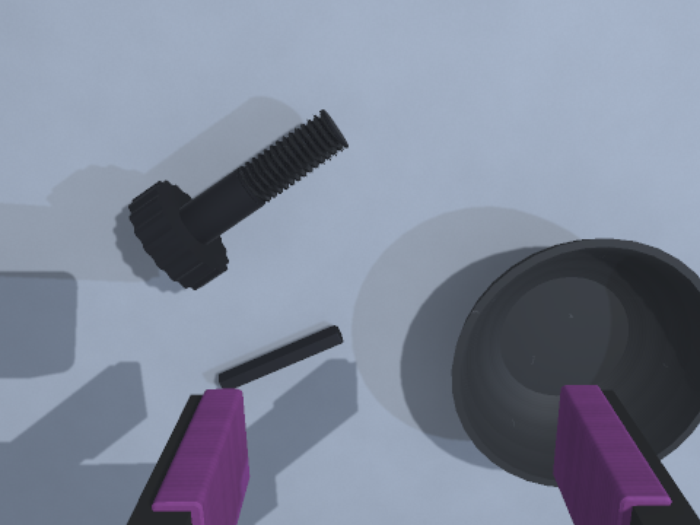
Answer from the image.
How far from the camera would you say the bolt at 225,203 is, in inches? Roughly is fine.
9 inches.

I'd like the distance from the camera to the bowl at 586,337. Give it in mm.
268 millimeters.

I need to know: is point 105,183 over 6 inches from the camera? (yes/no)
Yes.

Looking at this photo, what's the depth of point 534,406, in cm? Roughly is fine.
27 centimeters.

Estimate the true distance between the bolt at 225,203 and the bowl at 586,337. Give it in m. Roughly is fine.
0.15 meters.

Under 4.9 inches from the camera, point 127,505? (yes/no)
No.

